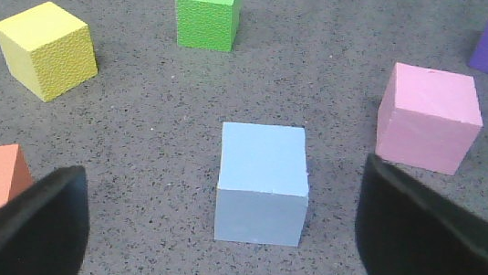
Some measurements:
- depth order the pink cube seen at (429, 114) vs the yellow textured cube seen at (44, 41) - farther: the yellow textured cube
- required jaw opening for the pink cube seen at (429, 114): 8 cm
- the yellow textured cube seen at (44, 41) grasp width: 9 cm
